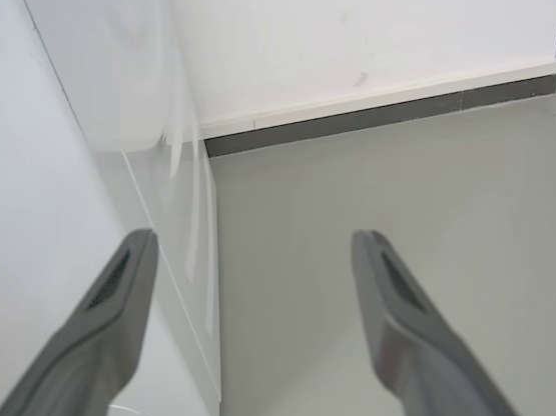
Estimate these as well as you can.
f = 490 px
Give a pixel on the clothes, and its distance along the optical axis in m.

I can't tell, because I don't see any clothes.

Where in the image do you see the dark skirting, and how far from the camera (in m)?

(x=388, y=110), 0.965 m

